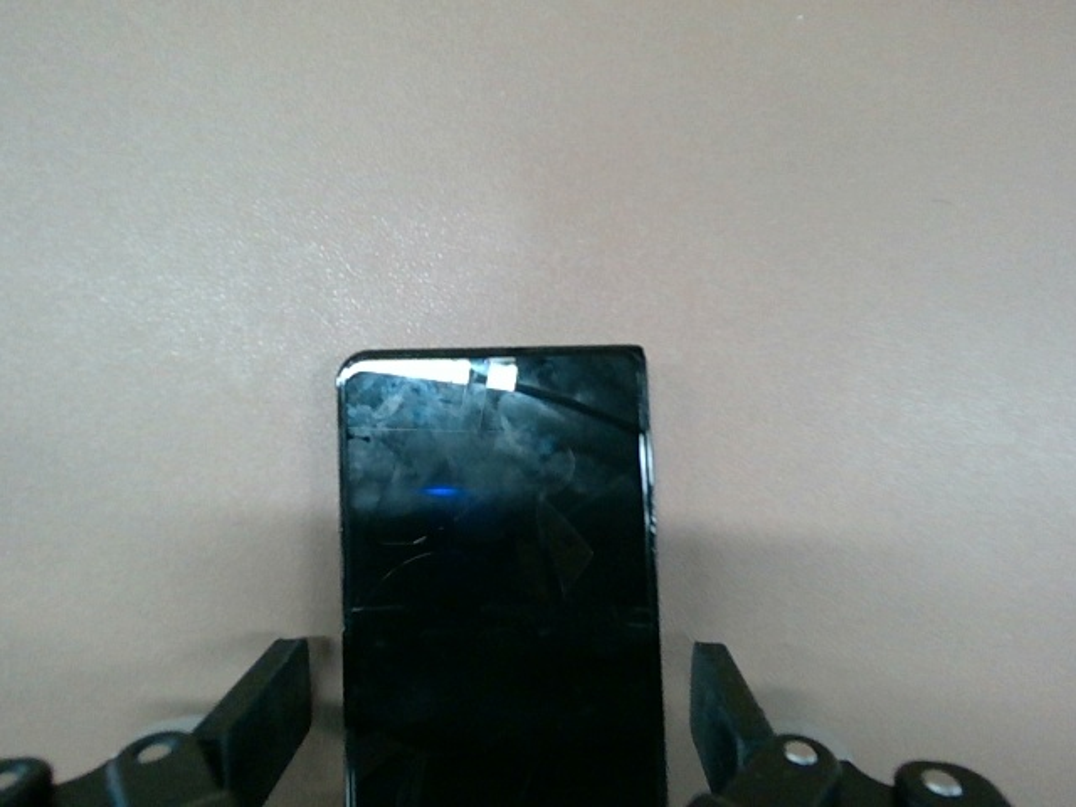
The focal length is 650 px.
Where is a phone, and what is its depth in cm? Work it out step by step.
Pixel: (501, 654)
Edges: (343, 583), (654, 575)
Size in pixels = √((654 − 343)² + (583 − 575)²) = 311 px
True size ≈ 6.7 cm
Depth = focal length × true size ÷ size in pixels = 650 × 6.7 ÷ 311 = 14.0 cm
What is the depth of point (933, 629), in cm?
17.2
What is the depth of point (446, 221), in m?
0.162
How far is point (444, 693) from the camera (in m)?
0.139
